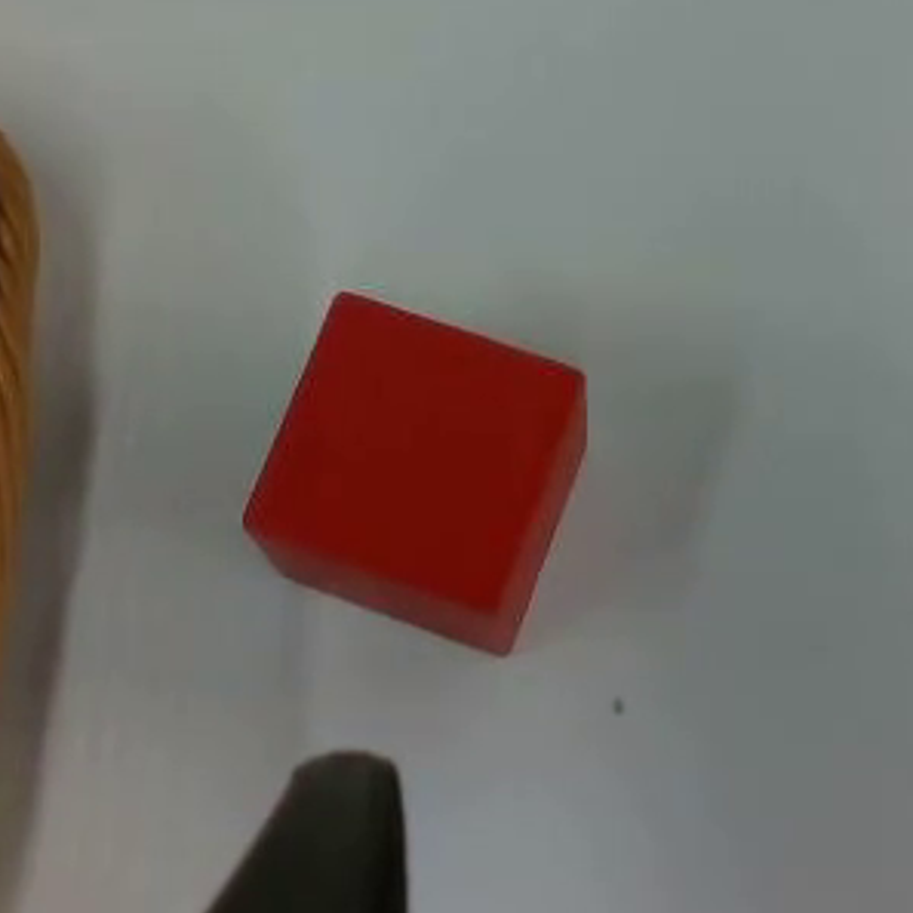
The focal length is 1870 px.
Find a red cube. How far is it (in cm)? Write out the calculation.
Pixel: (416, 478)
Opposite edges: (369, 607), (469, 333)
Size in the image = sqrt((469 - 369)**2 + (607 - 333)**2) = 292 px
Actual size ~ 5.7 cm
Depth = focal length * actual size / size in the image = 1870 * 5.7 / 292 = 36.5 cm
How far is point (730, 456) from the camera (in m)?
0.384
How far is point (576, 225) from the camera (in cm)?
40.2
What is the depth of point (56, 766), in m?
0.370
